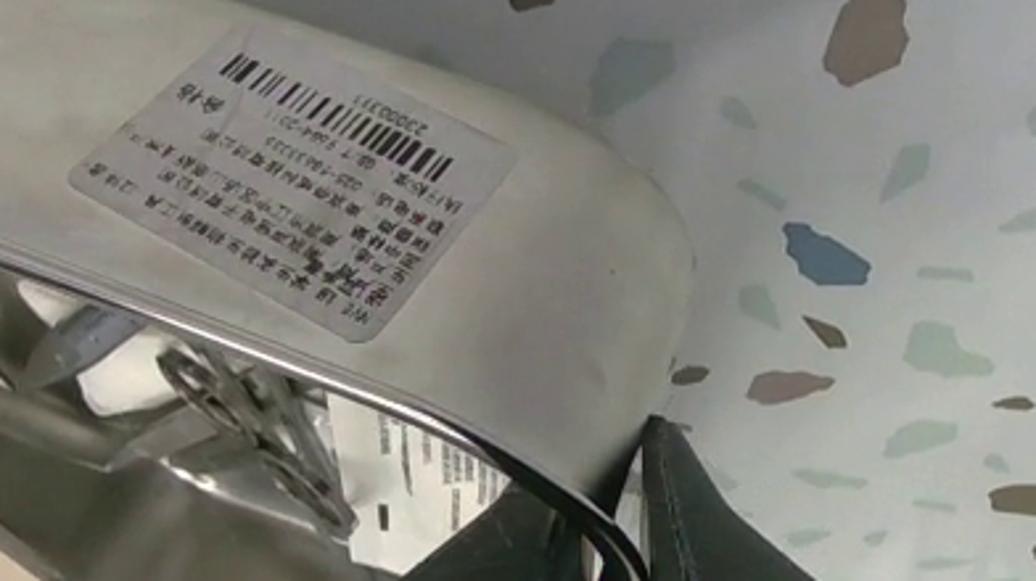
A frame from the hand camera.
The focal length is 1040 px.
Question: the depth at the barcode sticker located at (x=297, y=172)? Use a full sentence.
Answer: From the lens, the barcode sticker located at (x=297, y=172) is about 0.123 meters away.

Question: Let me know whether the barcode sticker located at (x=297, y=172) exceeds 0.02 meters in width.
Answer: Yes.

